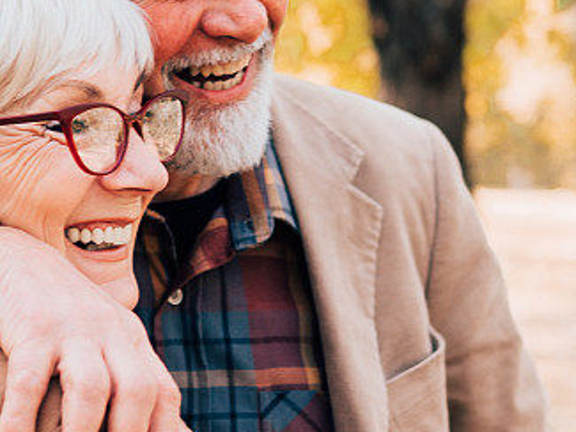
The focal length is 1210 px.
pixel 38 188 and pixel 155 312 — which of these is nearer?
pixel 38 188

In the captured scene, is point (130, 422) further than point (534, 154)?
No

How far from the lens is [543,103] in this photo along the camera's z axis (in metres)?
29.2

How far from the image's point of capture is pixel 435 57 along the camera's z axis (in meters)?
5.41

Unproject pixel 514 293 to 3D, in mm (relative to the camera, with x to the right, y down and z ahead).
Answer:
(2958, 998, 15949)

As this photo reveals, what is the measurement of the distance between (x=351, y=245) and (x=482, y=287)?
12.5 inches

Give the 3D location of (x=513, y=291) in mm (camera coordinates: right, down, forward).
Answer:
(2979, 990, 16191)

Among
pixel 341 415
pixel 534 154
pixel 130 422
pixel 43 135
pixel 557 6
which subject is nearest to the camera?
pixel 130 422

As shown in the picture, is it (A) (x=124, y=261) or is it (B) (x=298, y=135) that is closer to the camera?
(A) (x=124, y=261)

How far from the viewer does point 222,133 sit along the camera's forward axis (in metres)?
1.95

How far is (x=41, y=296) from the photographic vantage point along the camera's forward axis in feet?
4.39

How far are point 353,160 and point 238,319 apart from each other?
0.39m

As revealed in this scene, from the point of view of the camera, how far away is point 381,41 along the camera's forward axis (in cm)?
550

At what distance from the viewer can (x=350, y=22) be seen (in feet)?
28.3

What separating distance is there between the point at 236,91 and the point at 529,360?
31.1 inches

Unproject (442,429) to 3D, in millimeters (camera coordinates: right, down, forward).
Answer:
(268, 369, 2145)

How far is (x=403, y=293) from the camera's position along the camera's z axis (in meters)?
2.14

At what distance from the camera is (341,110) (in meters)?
2.29

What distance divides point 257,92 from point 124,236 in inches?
19.0

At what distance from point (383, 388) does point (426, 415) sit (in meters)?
0.14

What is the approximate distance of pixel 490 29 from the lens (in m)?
9.41

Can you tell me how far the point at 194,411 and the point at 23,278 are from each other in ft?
1.96

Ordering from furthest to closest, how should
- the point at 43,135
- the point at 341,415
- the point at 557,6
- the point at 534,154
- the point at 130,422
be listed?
the point at 534,154, the point at 557,6, the point at 341,415, the point at 43,135, the point at 130,422
